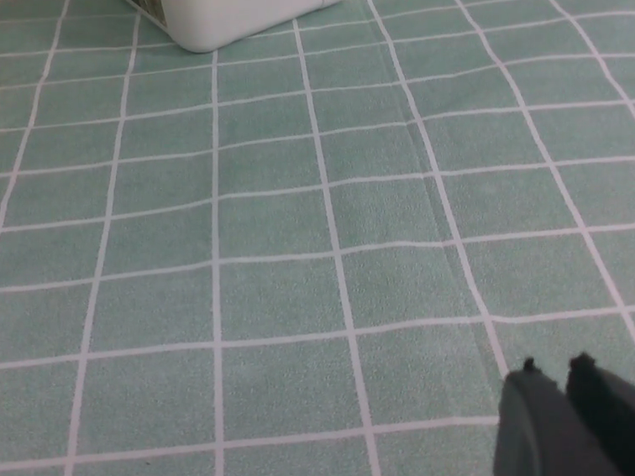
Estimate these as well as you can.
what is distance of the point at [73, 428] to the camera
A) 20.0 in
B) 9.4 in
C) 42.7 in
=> B
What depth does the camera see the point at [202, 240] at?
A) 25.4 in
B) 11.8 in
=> B
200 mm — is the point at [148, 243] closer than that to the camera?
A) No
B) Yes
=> A
